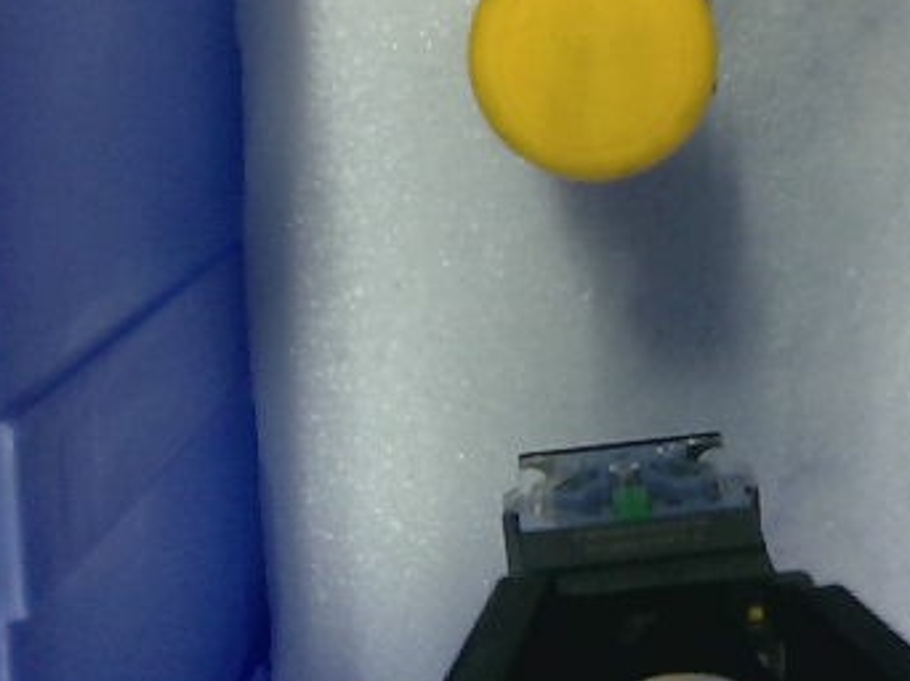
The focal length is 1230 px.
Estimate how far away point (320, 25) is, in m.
0.262
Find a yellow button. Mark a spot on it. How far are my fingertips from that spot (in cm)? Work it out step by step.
Where the fingertips would meet: at (669, 649), depth ≈ 16.0 cm
Yellow button: at (594, 27), depth ≈ 18.6 cm
Ahead = object depth − fingertip depth = 18.6 − 16.0 = 2.6 cm
Right of the fingertips ≈ -0.9 cm
Down from the fingertips ≈ -8.4 cm
Straight-line distance = √(ahead² + right² + down²) = √(2.6² + (-0.9)² + (-8.4)²) = 8.8 cm
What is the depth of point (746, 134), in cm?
26.6
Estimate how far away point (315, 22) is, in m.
0.261
